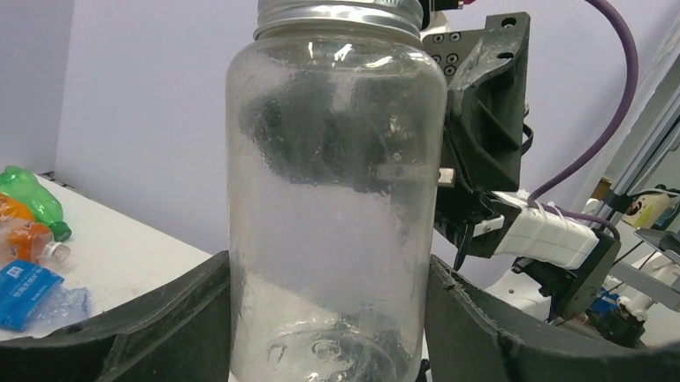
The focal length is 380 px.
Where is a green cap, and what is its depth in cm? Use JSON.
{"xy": [59, 229], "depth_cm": 61.3}
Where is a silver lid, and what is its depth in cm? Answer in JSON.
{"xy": [401, 21], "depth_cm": 9.7}
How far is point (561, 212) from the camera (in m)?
0.491
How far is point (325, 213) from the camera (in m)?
0.101
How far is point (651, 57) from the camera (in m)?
0.648
